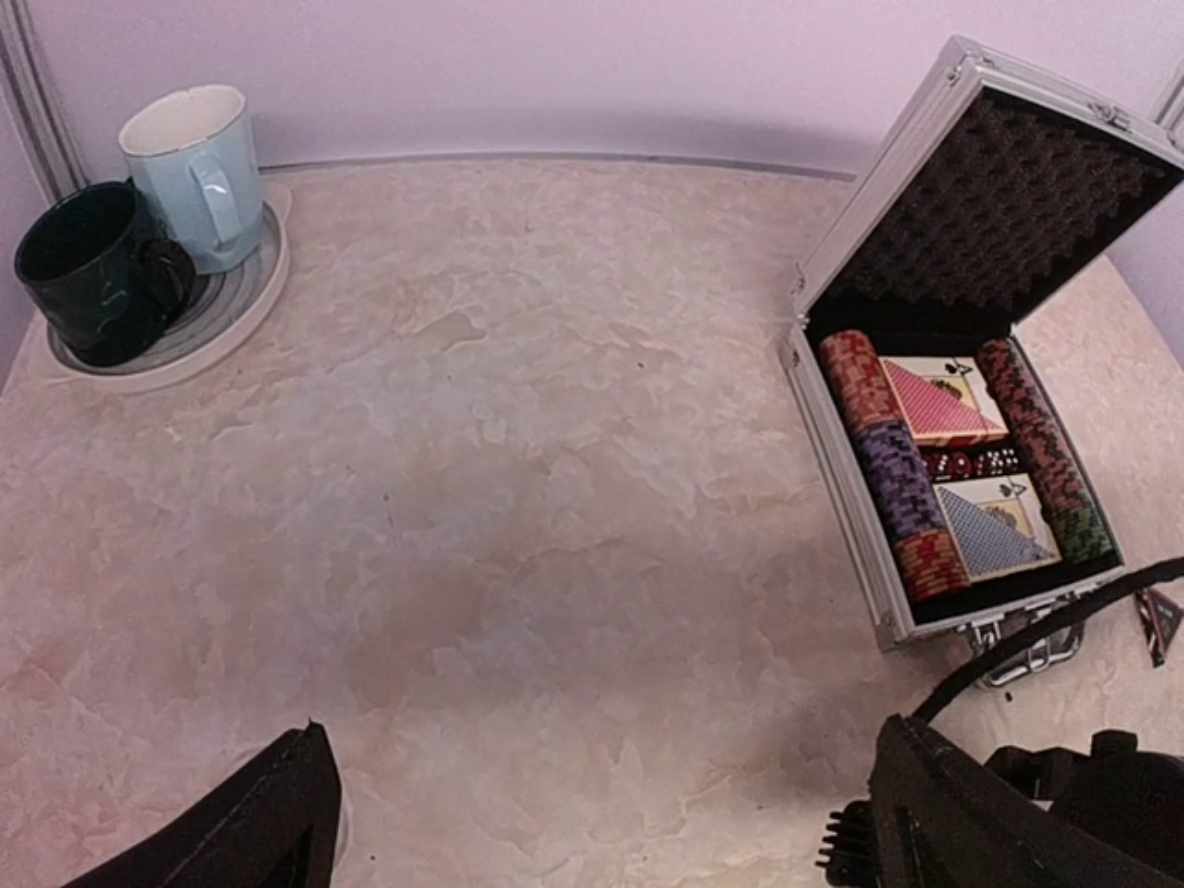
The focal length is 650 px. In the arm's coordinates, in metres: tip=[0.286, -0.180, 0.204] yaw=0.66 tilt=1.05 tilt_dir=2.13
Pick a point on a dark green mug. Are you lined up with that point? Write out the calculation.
Dark green mug: pixel (100, 269)
Where the gripper would land if it went straight down: (526, 807)
Error right in the image ≈ -0.250 m
Error up in the image ≈ 0.227 m
Image right, in the arm's axes = (cos(yaw), sin(yaw)) = (cos(0.66), sin(0.66)) = (0.790, 0.613)
Image up, in the arm's axes = (-sin(yaw), cos(yaw)) = (-0.613, 0.790)
Move = error right × image right + error up × image up = -0.250 × (0.790, 0.613) + 0.227 × (-0.613, 0.790) = (-0.337, 0.026) m
New position = tip + move = (0.286, -0.180) + (-0.337, 0.026) = (-0.051, -0.154) m
Distance to move = √((-0.337)² + 0.026²) = 0.338 m
Lined up (within 0.02 m)? 0.338 ≥ 0.02, so no
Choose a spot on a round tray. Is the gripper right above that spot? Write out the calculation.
Round tray: pixel (232, 304)
Where the gripper would land if it went straight down: (526, 807)
Error right in the image ≈ -0.201 m
Error up in the image ≈ 0.275 m
Image right, in the arm's axes = (cos(yaw), sin(yaw)) = (cos(0.66), sin(0.66)) = (0.790, 0.613)
Image up, in the arm's axes = (-sin(yaw), cos(yaw)) = (-0.613, 0.790)
Move = error right × image right + error up × image up = -0.201 × (0.790, 0.613) + 0.275 × (-0.613, 0.790) = (-0.327, 0.094) m
New position = tip + move = (0.286, -0.180) + (-0.327, 0.094) = (-0.041, -0.086) m
Distance to move = √((-0.327)² + 0.094²) = 0.340 m
Lined up (within 0.02 m)? 0.340 ≥ 0.02, so no
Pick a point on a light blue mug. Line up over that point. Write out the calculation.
Light blue mug: pixel (187, 147)
Where the gripper would land if it went straight down: (526, 807)
Error right in the image ≈ -0.209 m
Error up in the image ≈ 0.287 m
Image right, in the arm's axes = (cos(yaw), sin(yaw)) = (cos(0.66), sin(0.66)) = (0.790, 0.613)
Image up, in the arm's axes = (-sin(yaw), cos(yaw)) = (-0.613, 0.790)
Move = error right × image right + error up × image up = -0.209 × (0.790, 0.613) + 0.287 × (-0.613, 0.790) = (-0.341, 0.099) m
New position = tip + move = (0.286, -0.180) + (-0.341, 0.099) = (-0.055, -0.081) m
Distance to move = √((-0.341)² + 0.099²) = 0.355 m
Lined up before moving (within 0.02 m)? 0.355 ≥ 0.02, so no
